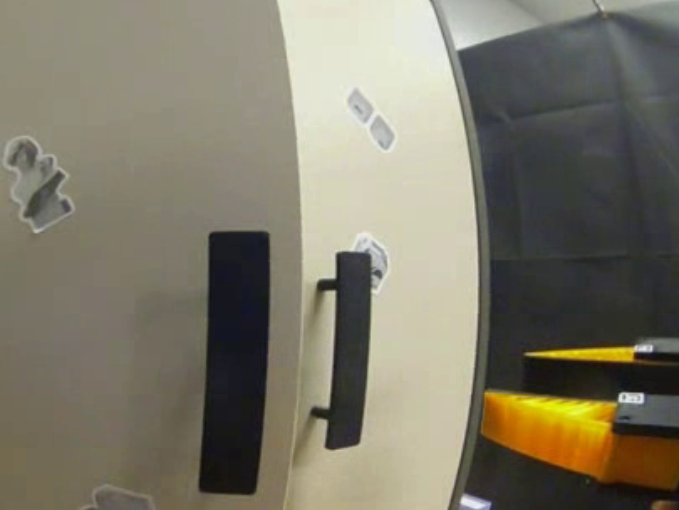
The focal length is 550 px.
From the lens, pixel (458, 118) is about 0.574 m away.
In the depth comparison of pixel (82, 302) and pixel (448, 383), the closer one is pixel (82, 302).
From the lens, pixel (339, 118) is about 0.486 m away.
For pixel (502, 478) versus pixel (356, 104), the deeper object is pixel (502, 478).
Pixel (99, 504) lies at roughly 0.269 m from the camera.
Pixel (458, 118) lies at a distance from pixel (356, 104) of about 0.139 m.
